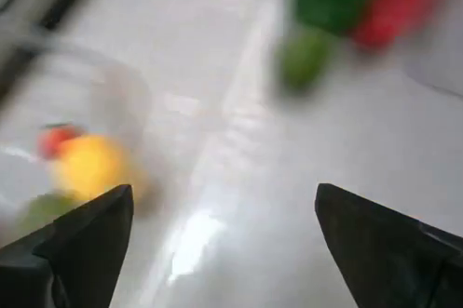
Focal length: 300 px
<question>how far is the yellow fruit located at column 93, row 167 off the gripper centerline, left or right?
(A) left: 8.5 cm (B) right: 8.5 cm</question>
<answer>A</answer>
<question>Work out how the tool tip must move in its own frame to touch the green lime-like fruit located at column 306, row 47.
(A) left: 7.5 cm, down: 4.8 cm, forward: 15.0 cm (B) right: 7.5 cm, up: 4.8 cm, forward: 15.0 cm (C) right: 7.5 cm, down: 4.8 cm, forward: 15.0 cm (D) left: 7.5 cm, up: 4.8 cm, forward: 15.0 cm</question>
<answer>B</answer>
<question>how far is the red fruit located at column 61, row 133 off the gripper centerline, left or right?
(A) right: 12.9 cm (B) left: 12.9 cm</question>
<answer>B</answer>
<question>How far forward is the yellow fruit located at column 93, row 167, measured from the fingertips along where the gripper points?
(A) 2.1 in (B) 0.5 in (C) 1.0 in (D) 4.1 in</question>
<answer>D</answer>
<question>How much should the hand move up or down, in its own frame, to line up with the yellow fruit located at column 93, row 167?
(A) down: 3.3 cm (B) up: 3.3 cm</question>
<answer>A</answer>
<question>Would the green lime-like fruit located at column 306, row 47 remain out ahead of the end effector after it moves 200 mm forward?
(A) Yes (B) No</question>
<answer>B</answer>
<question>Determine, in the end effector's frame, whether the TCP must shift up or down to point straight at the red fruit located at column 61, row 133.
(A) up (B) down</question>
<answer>B</answer>
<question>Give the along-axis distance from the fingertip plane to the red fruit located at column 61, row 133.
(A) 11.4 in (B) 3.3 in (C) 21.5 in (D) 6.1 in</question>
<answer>D</answer>
